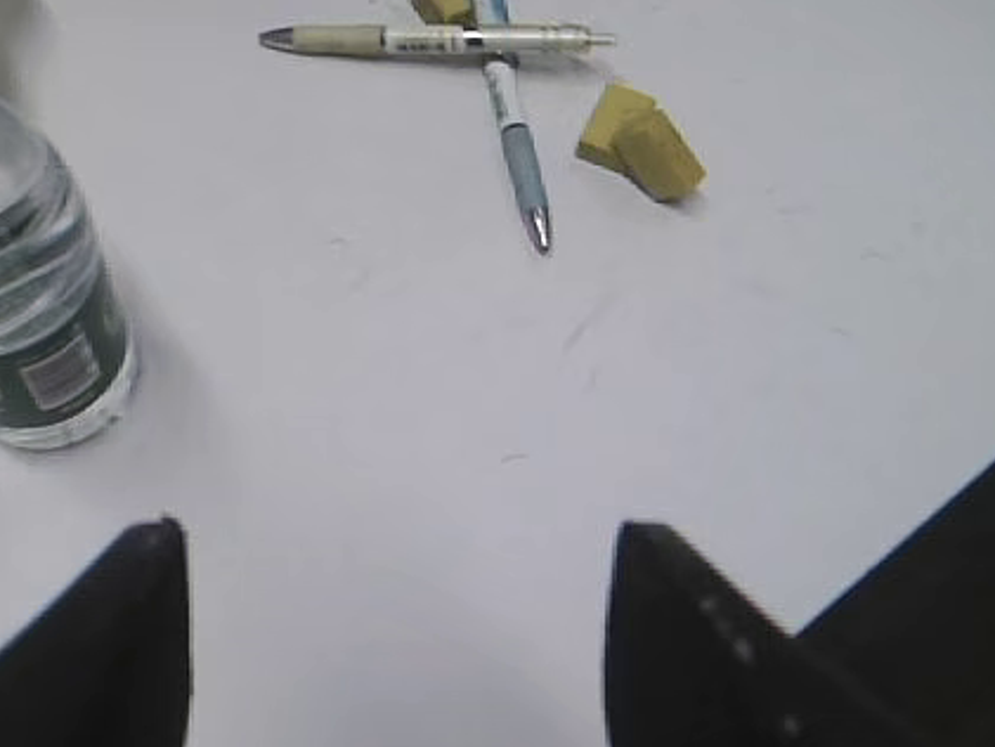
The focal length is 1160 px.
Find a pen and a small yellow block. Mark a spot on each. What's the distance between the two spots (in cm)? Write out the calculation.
Pen: at (376, 41), depth ≈ 46.9 cm
Small yellow block: at (629, 135), depth ≈ 42.9 cm
Difference across the image ≈ 10.3 cm
Depth difference = 46.9 - 42.9 = 4.0 cm
Distance = sqrt(difference across the image^2 + depth difference^2) = sqrt(10.3^2 + 4.0^2) = 11.0 cm
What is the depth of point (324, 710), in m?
0.350
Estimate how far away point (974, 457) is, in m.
0.389
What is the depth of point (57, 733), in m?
0.079
